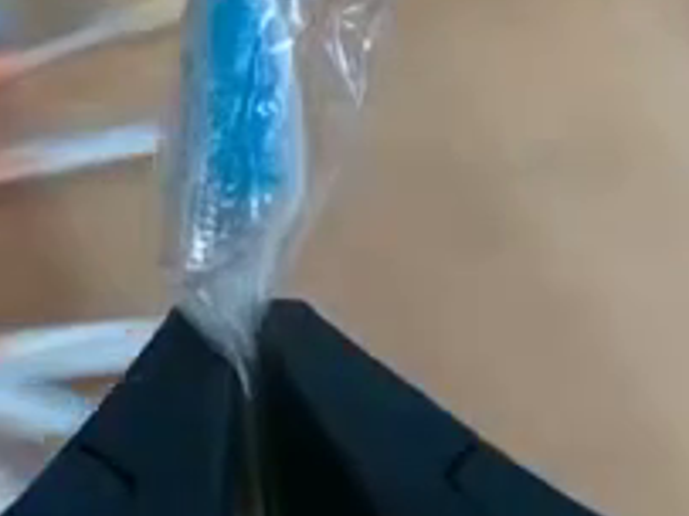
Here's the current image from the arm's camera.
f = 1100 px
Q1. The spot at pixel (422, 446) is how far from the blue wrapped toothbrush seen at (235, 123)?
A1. 4.2 cm

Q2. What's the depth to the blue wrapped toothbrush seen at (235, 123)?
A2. 10.6 cm

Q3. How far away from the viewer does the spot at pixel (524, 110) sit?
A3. 37.0 cm

